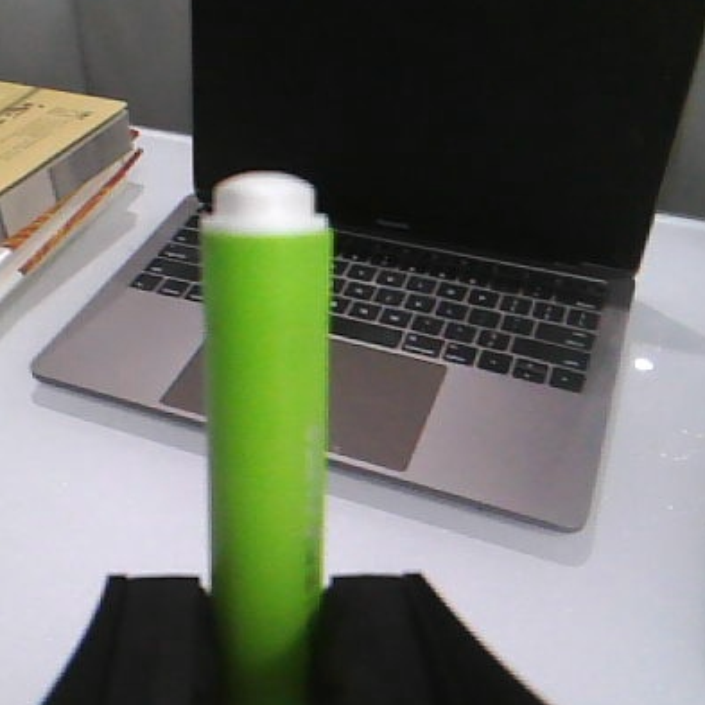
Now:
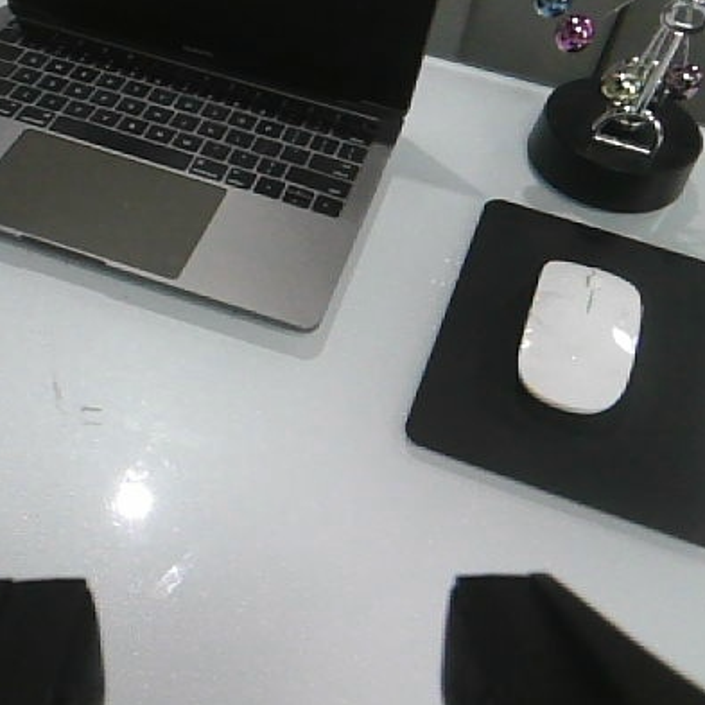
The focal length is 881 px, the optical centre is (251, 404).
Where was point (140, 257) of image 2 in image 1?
[361, 447]
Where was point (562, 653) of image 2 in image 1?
on the gripper
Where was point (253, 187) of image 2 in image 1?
[476, 362]
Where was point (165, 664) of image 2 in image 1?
out of view
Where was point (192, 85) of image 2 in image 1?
[391, 258]
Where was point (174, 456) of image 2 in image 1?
hidden
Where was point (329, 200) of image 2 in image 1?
[567, 372]
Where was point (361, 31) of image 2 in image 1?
[583, 191]
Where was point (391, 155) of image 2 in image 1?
[628, 319]
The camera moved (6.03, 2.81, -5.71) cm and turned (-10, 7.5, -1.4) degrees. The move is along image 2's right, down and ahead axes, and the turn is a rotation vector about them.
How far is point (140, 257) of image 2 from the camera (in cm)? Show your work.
Same point in image 1: (361, 447)
Lens distortion: small
With the camera's turn undone = (361, 447) rotated by (10, -7.5, 1.4) degrees = (246, 294)
Parallax in x = 246 - 140 = 106 px
Pixels from centre = 246 - 251 = -5 px
Depth = (focal length * move right - pixels from centre * move ahead) / parallax = (881 * 6.03 - (-5) * (-5.71)) / 106 = (5312.43 - 28.55) / 106 = 5283.88 / 106 = 49.8 cm
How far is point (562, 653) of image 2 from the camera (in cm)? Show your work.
Same point in image 1: it moves with the camera, so can't triangulate
Estimated depth ~ 9.6 cm
